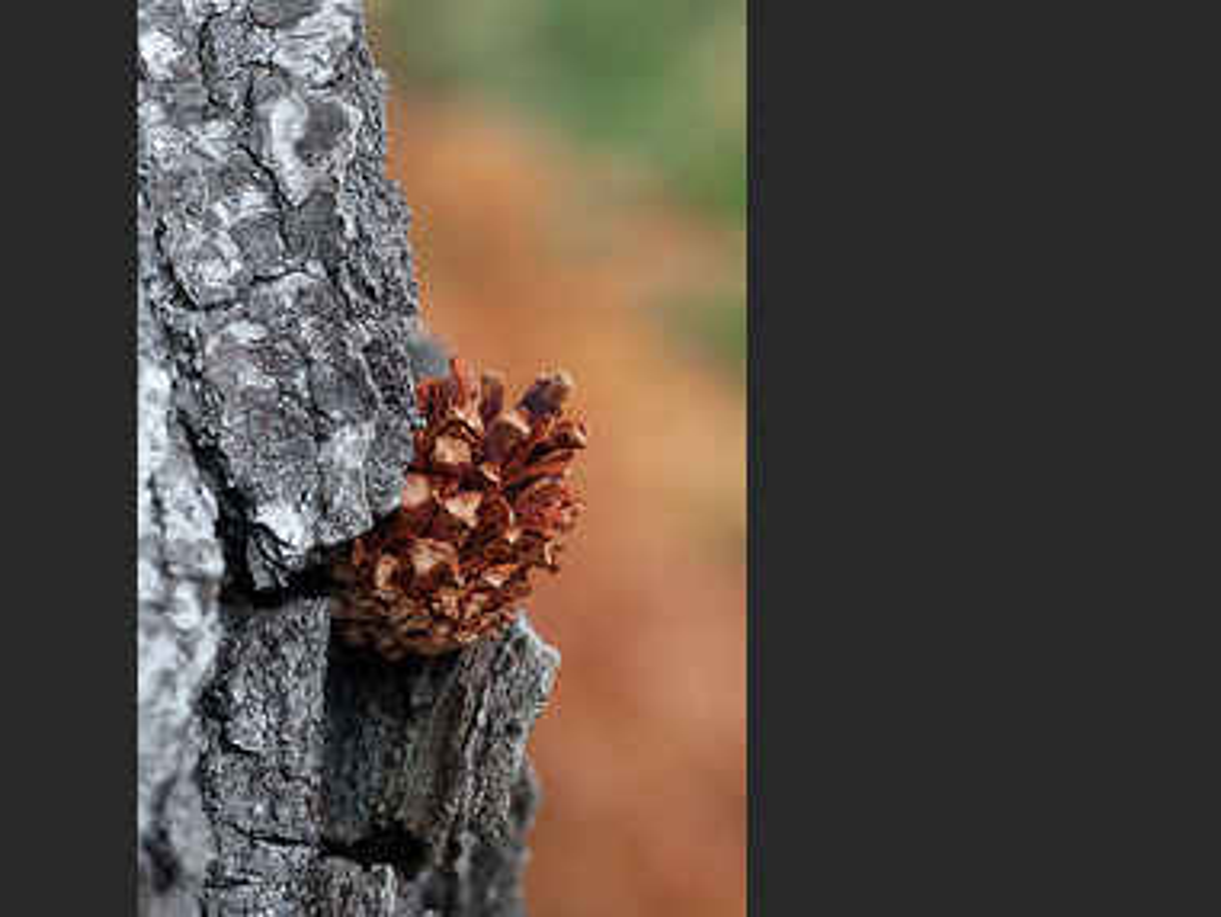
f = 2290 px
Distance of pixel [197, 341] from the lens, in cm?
42.1
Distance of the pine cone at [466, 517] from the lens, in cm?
44.6
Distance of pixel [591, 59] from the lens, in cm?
49.5
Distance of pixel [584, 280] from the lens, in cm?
51.3
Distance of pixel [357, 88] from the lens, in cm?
44.1
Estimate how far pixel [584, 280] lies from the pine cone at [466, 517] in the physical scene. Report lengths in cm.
8.9
